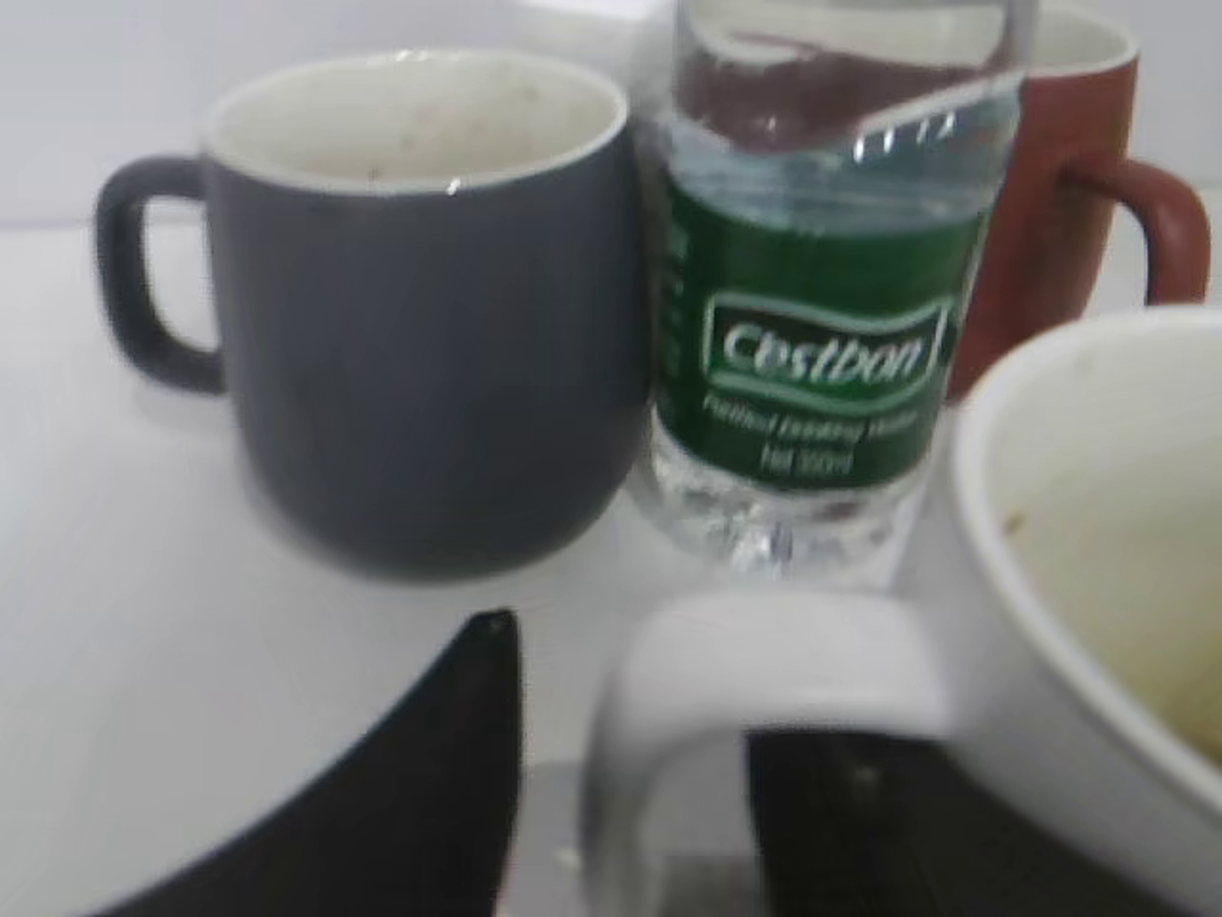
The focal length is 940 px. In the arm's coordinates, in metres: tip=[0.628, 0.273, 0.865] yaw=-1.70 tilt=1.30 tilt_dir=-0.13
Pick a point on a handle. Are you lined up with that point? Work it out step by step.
Handle: pixel (764, 660)
Going straight down, the gripper lands at: (623, 841)
Offset right in the image ≈ 0.015 m
Offset up in the image ≈ -0.009 m, ignoring height (the point only appears above the landing spot because of the viewpoint)
Image right, in the arm's axes = (cos(yaw), sin(yaw)) = (cos(-1.70), sin(-1.70)) = (-0.129, -0.992)
Image up, in the arm's axes = (-sin(yaw), cos(yaw)) = (0.992, -0.129)
Move = offset right × image right + offset up × image up = 0.015 × (-0.129, -0.992) + (-0.009) × (0.992, -0.129) = (-0.011, -0.014) m
Goal = tip + move = (0.628, 0.273) + (-0.011, -0.014) = (0.617, 0.259) m
Distance to move = √((-0.011)² + (-0.014)²) = 0.018 m
Lined up (within 0.02 m)? 0.018 < 0.02, so yes
